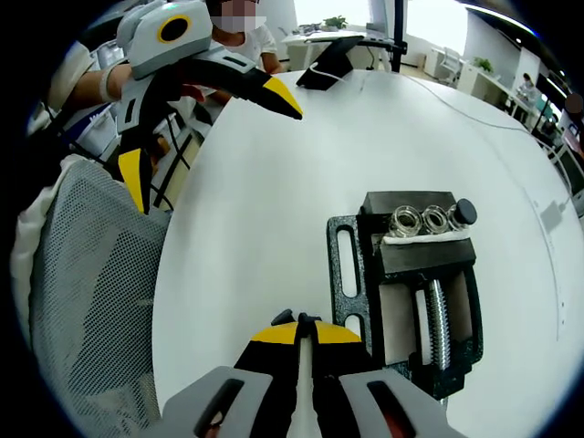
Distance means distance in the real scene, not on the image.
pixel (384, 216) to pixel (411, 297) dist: 2.3 inches
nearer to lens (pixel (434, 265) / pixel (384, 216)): Pixel (434, 265)
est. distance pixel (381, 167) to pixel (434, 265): 5.4 inches
